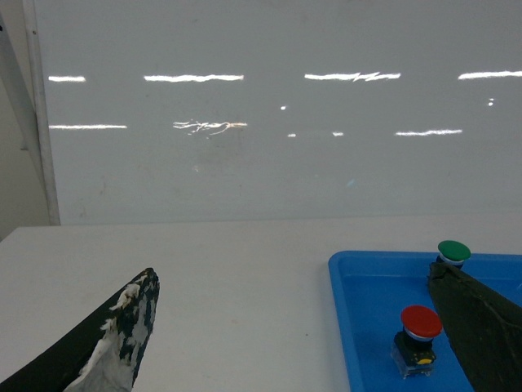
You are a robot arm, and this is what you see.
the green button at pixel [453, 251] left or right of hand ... right
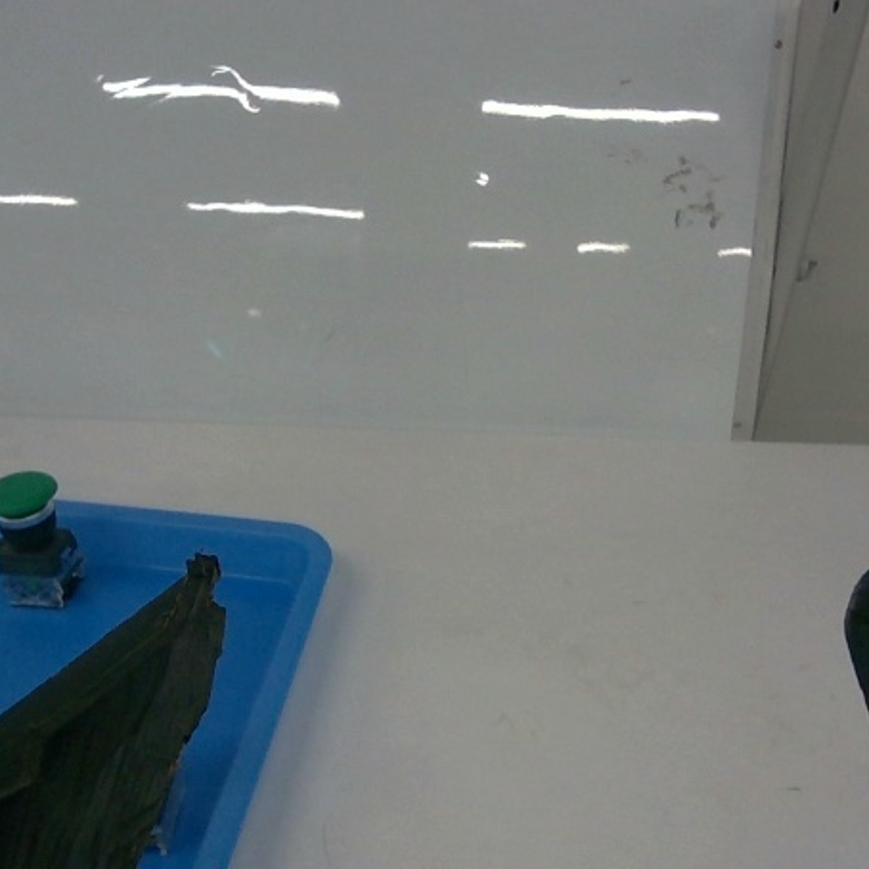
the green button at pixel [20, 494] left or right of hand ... left
